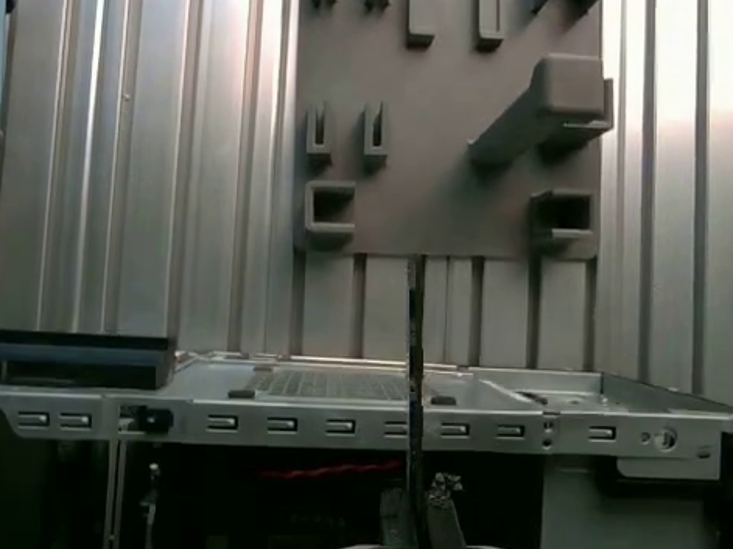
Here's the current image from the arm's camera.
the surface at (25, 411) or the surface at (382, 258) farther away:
the surface at (382, 258)
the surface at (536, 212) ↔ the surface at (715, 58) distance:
18 centimeters
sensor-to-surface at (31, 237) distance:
40 centimeters
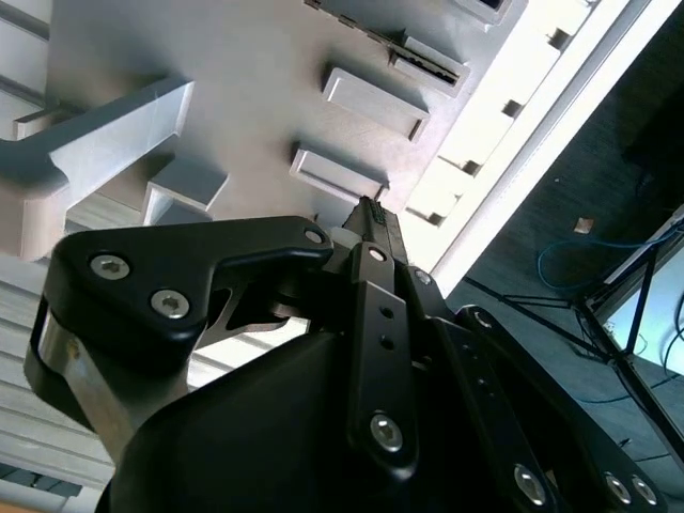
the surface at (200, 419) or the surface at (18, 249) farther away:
the surface at (18, 249)
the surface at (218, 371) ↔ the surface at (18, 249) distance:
26 centimeters
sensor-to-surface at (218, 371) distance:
36 centimeters
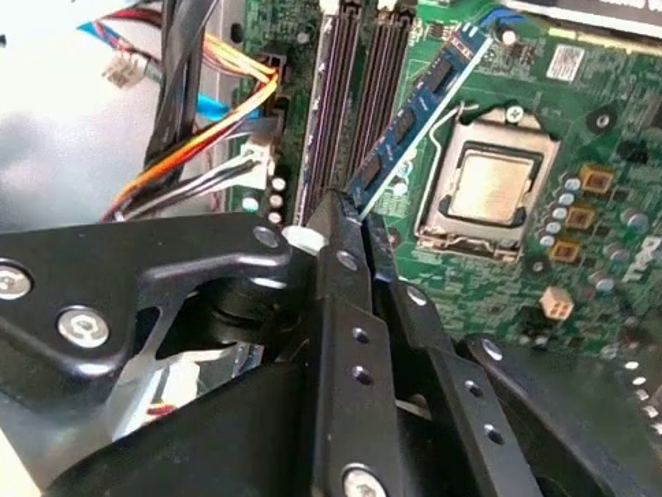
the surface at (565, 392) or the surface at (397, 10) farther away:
the surface at (565, 392)
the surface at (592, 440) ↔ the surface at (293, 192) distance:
18 centimeters
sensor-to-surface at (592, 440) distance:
11 centimeters
